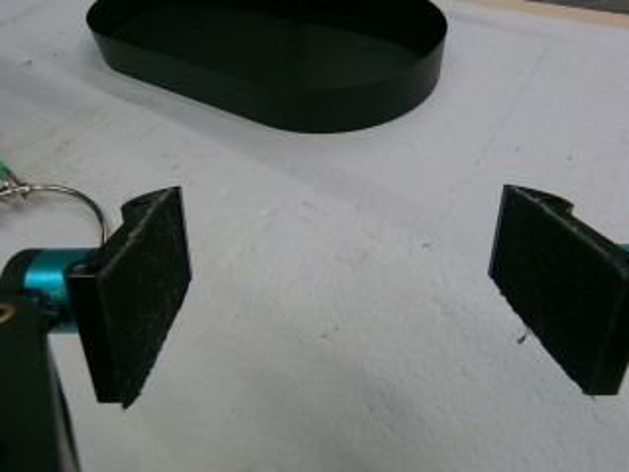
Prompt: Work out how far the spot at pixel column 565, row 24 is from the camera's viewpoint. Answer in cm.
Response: 32.3 centimetres.

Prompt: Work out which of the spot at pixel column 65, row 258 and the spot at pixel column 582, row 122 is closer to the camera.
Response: The spot at pixel column 65, row 258.

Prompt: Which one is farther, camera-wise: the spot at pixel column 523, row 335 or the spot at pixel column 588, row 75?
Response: The spot at pixel column 588, row 75.

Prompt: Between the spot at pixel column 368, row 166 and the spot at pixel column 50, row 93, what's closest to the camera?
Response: The spot at pixel column 368, row 166.

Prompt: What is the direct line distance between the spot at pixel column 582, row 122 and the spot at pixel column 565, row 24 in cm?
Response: 13.0 centimetres.

